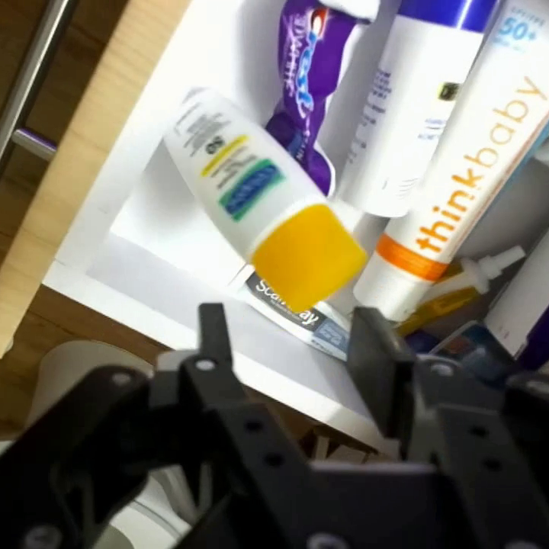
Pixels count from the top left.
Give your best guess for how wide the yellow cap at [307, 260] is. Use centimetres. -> I'd say 3.7 centimetres.
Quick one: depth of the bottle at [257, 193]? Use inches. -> Estimated at 8.9 inches.
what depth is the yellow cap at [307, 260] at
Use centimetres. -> 22.1 centimetres from the camera.
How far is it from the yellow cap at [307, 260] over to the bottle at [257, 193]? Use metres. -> Around 0.034 metres, point to point.
